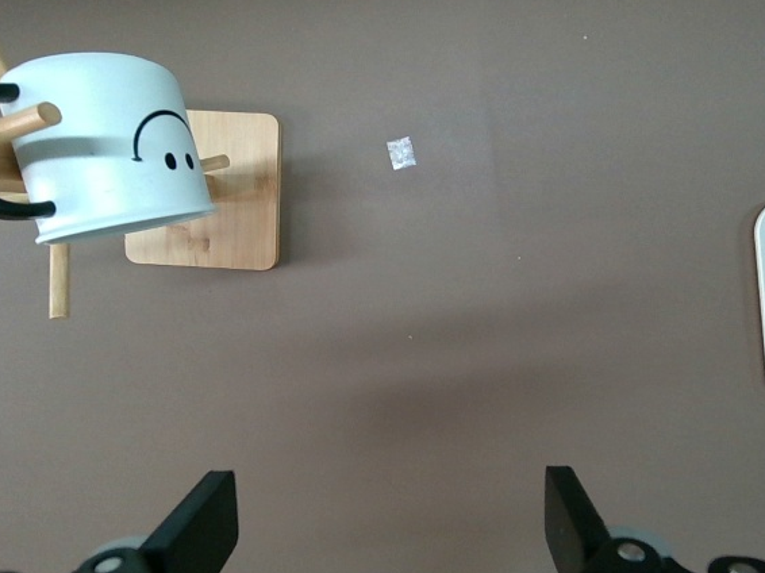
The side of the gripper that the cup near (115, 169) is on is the left.
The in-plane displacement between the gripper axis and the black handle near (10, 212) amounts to 19 cm to the left and 9 cm up.
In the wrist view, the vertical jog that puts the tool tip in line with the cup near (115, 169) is 11 cm up.
